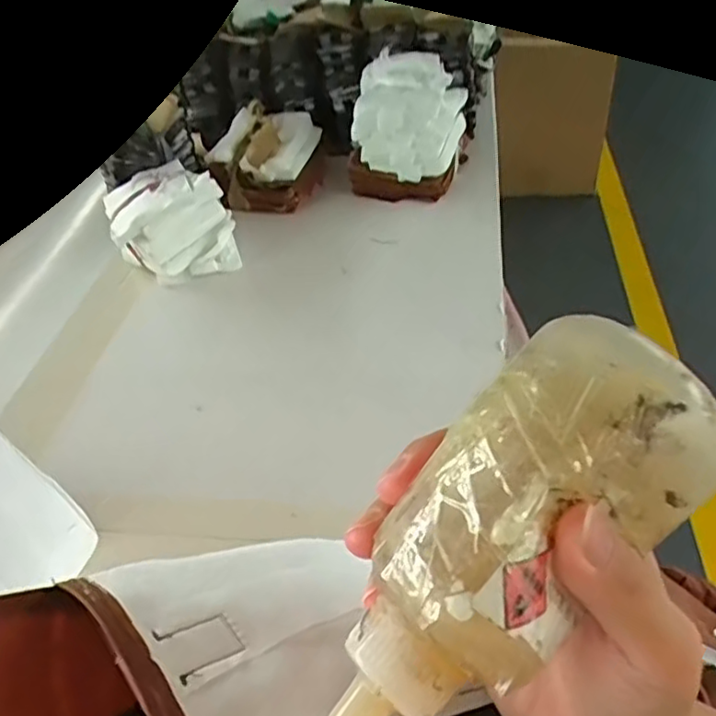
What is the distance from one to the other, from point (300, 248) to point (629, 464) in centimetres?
69.9

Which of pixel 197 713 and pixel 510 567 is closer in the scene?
pixel 510 567

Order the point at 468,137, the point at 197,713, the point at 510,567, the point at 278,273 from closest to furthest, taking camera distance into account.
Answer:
the point at 510,567 → the point at 197,713 → the point at 278,273 → the point at 468,137

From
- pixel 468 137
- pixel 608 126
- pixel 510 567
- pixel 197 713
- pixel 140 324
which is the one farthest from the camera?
pixel 608 126

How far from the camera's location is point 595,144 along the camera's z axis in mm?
2245

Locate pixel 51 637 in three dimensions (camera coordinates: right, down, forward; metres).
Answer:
(-0.105, 0.096, 0.224)

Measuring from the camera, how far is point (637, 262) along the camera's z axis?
71.38 inches

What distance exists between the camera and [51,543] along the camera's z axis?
1.563 feet

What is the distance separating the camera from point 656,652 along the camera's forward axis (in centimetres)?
17.7

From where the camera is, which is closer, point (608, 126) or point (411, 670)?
point (411, 670)

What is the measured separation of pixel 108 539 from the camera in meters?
0.532

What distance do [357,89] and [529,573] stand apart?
0.866m

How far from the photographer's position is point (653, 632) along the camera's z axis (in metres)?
0.176

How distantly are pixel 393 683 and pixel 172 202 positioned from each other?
66.5 cm

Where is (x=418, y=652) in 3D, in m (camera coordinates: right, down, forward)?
(0.015, 0.075, 0.166)

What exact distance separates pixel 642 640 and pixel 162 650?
0.143 m

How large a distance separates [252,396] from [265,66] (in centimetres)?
53.3

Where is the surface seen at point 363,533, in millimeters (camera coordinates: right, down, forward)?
(2, 52, 193)

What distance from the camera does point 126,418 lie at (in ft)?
2.108

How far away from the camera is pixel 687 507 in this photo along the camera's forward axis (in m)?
0.175

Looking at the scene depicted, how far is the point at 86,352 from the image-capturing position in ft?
2.326

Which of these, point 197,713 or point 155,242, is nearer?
point 197,713

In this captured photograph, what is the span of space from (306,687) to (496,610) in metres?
0.088
